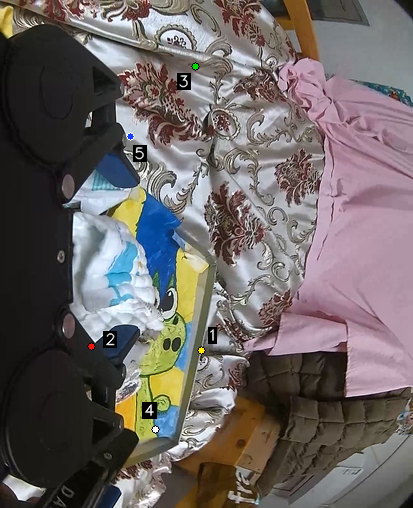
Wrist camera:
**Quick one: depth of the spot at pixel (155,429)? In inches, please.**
Seen from the camera, the spot at pixel (155,429) lies at a depth of 12.7 inches.

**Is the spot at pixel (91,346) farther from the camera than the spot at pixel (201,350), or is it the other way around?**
Of the spot at pixel (91,346) and the spot at pixel (201,350), the one sitting further away is the spot at pixel (201,350).

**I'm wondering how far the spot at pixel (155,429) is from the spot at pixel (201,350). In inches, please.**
distance from the spot at pixel (201,350) to the spot at pixel (155,429) is roughly 6.6 inches

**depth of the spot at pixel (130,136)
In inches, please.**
Along the camera's viewing axis, the spot at pixel (130,136) is 9.9 inches out.

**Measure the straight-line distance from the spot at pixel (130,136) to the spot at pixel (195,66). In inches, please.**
The distance from the spot at pixel (130,136) to the spot at pixel (195,66) is 6.2 inches.

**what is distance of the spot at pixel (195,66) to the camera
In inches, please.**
The distance from the camera to the spot at pixel (195,66) is 10.5 inches.

